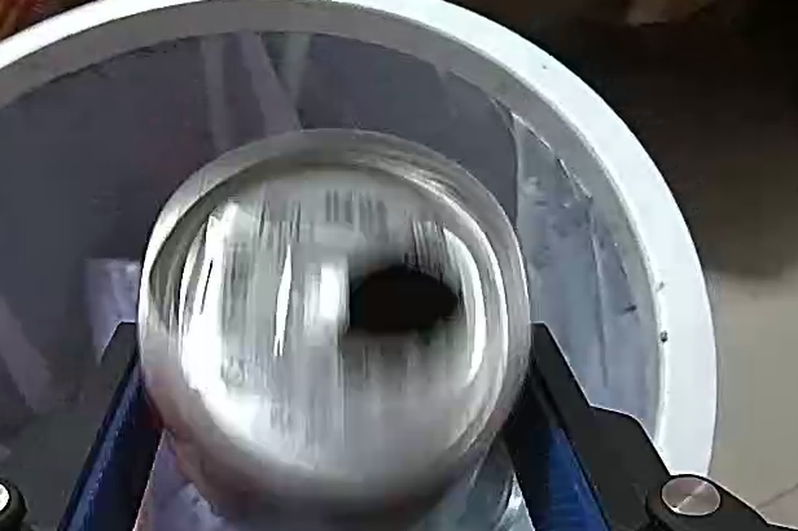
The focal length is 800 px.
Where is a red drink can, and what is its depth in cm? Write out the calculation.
Location: (333, 320)
Edges: (139, 334), (530, 313)
Size in the image = sqrt((530 - 139)**2 + (334 - 313)**2) = 392 px
Real size ~ 4.6 cm
Depth = focal length * real size / size in the image = 800 * 4.6 / 392 = 9.4 cm
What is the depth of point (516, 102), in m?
0.201
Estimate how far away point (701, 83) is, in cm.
84.5
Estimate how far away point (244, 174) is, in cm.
10.4
